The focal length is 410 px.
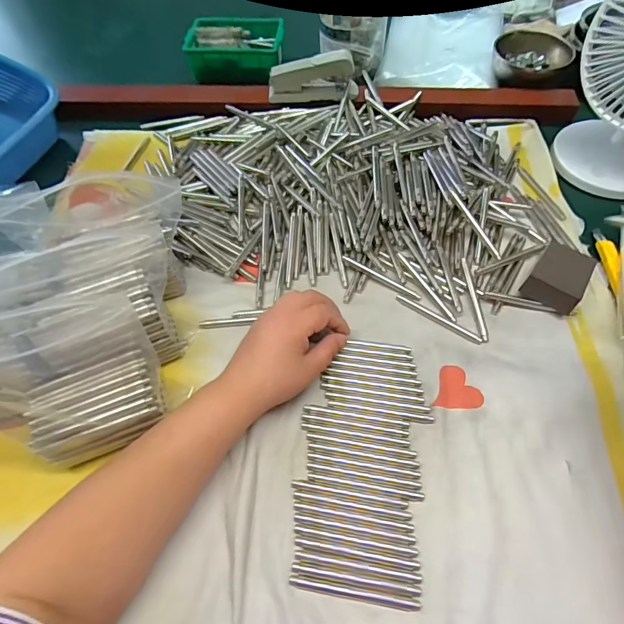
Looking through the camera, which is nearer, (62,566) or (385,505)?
(62,566)

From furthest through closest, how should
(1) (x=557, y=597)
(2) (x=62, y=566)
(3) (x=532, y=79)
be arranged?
(3) (x=532, y=79) > (1) (x=557, y=597) > (2) (x=62, y=566)

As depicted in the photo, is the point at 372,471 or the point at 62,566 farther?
the point at 372,471

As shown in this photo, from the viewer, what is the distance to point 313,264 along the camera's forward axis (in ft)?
1.50

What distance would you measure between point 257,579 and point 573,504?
0.25 m

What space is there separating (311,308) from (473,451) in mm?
183

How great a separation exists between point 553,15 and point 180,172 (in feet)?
2.29

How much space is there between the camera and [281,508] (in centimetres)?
33.2

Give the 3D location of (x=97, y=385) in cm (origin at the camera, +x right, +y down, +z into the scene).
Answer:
(-17.6, 6.1, 33.9)

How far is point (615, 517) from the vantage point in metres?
0.32

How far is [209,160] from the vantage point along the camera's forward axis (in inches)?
21.26

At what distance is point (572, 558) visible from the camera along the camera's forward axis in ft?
1.00

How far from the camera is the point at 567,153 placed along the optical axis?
0.53 meters

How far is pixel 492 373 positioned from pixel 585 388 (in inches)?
3.12

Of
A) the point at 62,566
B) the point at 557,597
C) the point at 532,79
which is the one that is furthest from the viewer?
the point at 532,79

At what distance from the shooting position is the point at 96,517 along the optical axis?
0.28 m

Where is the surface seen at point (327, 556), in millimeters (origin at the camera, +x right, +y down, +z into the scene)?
(12, 184, 312)

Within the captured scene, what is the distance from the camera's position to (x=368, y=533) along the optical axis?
1.048 ft

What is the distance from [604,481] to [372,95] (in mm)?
535

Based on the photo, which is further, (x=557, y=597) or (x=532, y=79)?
(x=532, y=79)

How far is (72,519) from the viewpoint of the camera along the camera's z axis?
0.28 m

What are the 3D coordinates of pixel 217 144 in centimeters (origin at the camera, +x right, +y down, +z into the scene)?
(-12.9, -23.1, 56.5)

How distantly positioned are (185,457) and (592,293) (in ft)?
1.40
